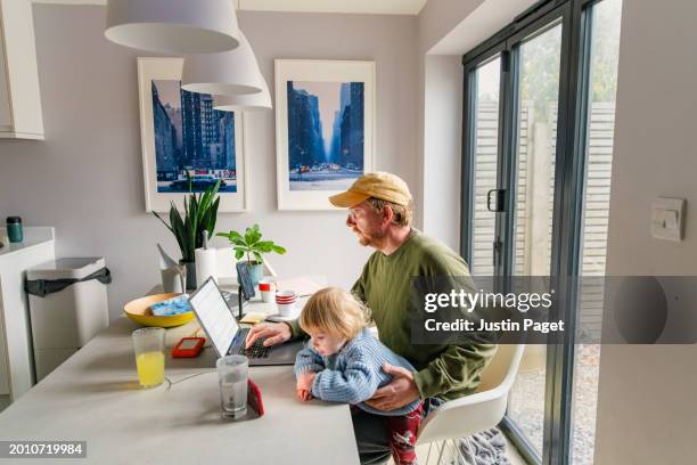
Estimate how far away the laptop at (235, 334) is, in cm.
156.2
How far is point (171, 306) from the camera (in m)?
1.89
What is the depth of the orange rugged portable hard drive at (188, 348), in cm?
156.6
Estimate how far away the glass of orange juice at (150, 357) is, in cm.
132.8
